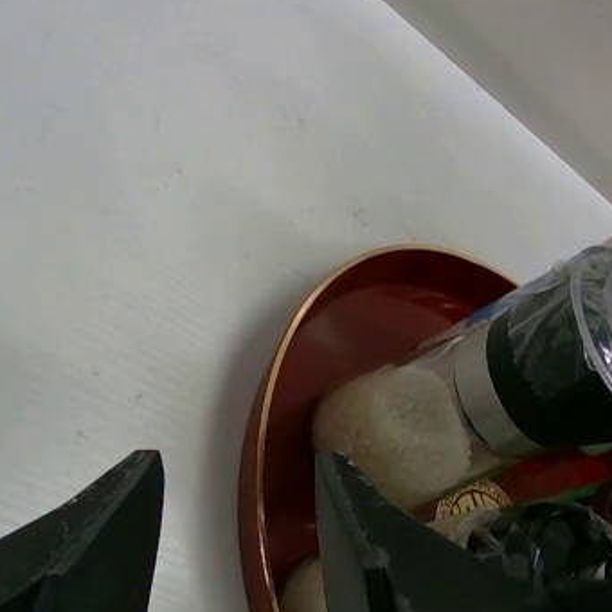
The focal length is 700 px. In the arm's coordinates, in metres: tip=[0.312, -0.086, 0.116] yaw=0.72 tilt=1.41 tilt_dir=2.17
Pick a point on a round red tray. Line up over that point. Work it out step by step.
Round red tray: pixel (398, 296)
Spot straight below the gripper: (56, 563)
Offset right in the image ~ 0.161 m
Offset up in the image ~ 0.161 m
Image right, in the arm's axes = (cos(yaw), sin(yaw)) = (cos(0.72), sin(0.72)) = (0.752, 0.659)
Image up, in the arm's axes = (-sin(yaw), cos(yaw)) = (-0.659, 0.752)
Move = offset right * image right + offset up * image up = 0.161 * (0.752, 0.659) + 0.161 * (-0.659, 0.752) = (0.015, 0.227) m
Target = tip + move = (0.312, -0.086) + (0.015, 0.227) = (0.327, 0.141) m
Distance to move = sqrt(0.015**2 + 0.227**2) = 0.227 m
Lined up already (within 0.02 m)? 0.227 >= 0.02, so no
